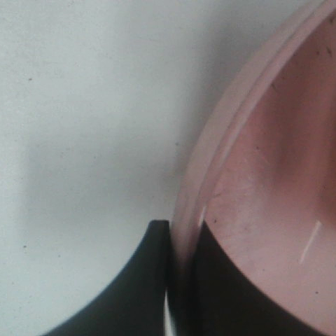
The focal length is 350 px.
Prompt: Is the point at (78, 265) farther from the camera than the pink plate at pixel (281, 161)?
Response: yes

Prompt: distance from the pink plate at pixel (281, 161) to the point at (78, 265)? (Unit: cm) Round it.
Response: That's roughly 10 cm.

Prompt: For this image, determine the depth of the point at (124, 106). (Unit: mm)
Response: That's 141 mm.

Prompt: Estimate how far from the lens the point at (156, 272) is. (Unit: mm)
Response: 84 mm from the camera.

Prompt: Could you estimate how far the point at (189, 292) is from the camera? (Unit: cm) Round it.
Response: The depth is 10 cm.

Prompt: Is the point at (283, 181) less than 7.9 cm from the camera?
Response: no

